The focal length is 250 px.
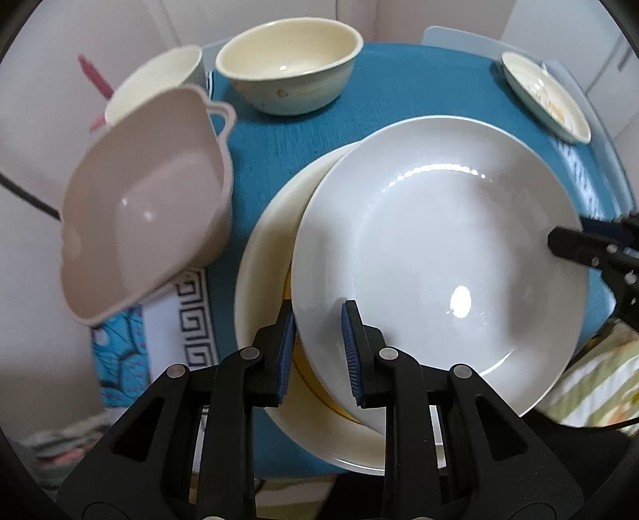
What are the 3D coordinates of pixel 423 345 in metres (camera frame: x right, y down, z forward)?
(0.058, 0.050, 0.120)

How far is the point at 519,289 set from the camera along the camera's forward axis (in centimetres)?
12.2

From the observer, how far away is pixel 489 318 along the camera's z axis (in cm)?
12.2

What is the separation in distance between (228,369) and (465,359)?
129mm

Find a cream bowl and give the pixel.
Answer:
[288, 68]

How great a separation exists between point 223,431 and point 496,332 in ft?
0.508

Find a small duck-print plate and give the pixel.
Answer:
(547, 96)

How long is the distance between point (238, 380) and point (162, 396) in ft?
0.079

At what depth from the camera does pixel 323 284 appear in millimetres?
118

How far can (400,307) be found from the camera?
126mm

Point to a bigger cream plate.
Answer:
(268, 256)

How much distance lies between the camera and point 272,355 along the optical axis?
75mm

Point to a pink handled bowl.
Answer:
[148,192]

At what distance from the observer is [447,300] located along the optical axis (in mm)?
125

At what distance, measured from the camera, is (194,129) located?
0.194m

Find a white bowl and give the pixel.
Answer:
(156,80)

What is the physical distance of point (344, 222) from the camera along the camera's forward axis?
12.7 centimetres

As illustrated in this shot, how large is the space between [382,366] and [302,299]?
0.161 feet

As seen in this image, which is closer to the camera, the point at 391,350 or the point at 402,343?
the point at 391,350

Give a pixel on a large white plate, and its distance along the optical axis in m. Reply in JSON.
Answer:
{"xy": [439, 248], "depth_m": 0.132}

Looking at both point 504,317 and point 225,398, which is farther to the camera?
point 504,317

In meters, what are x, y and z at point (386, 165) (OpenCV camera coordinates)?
(0.038, -0.051, 0.130)
